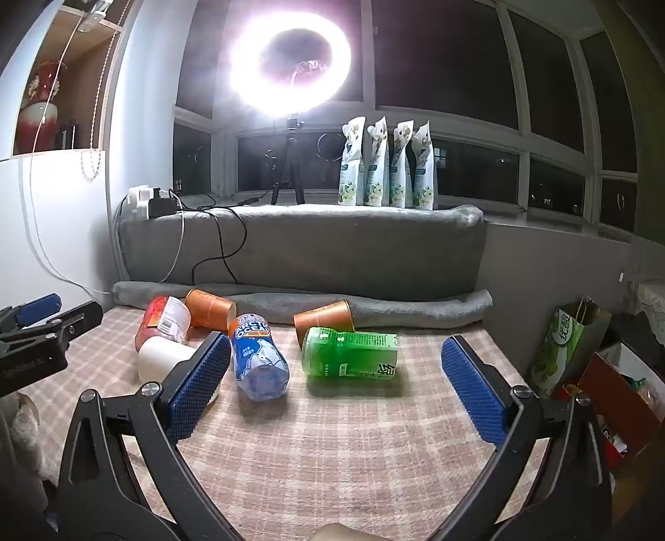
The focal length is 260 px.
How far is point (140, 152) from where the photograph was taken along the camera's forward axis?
0.559m

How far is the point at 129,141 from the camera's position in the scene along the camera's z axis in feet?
1.629

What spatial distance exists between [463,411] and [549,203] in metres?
1.553

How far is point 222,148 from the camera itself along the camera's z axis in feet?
3.657

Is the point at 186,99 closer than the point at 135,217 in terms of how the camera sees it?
No

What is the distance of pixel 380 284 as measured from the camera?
18.93 inches

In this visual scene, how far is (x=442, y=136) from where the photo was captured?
42.91 inches

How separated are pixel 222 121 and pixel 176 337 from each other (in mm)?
1169

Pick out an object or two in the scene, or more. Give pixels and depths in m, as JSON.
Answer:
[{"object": "blue Arctic Ocean bottle", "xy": [258, 360], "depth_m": 0.263}, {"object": "green bottle", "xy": [351, 353], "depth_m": 0.301}]

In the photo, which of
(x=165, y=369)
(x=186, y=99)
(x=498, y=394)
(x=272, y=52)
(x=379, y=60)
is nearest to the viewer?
(x=498, y=394)

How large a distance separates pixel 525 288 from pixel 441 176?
868 mm

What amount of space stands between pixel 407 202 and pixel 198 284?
20.72 inches

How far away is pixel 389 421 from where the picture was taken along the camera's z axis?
24.7cm

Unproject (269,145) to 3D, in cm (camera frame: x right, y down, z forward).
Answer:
(-32.7, -60.3, 118.6)

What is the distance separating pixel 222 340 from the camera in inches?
3.96

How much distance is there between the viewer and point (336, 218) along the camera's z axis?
452 mm

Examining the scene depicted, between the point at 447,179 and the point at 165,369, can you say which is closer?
the point at 165,369

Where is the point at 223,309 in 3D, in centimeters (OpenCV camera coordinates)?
(-18.9, 7.9, 40.6)
